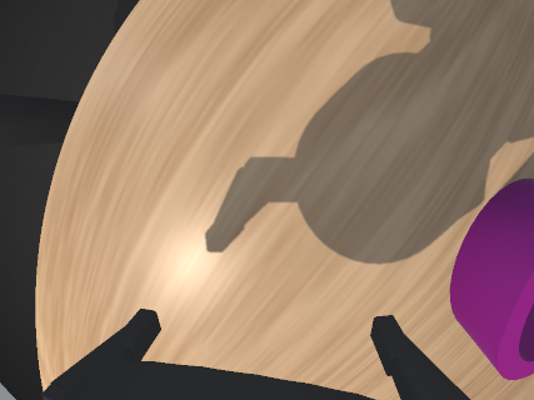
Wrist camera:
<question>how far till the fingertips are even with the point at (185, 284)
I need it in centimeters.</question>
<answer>Approximately 3.7 centimeters</answer>
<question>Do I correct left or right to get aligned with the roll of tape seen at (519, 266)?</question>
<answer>Right</answer>
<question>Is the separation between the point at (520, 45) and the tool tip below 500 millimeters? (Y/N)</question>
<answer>Y</answer>
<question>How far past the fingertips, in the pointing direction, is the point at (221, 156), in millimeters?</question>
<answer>Approximately 35 millimeters</answer>
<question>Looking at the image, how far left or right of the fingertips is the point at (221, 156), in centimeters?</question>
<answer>Left 1.8 centimeters</answer>
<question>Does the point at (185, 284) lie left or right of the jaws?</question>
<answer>Left</answer>
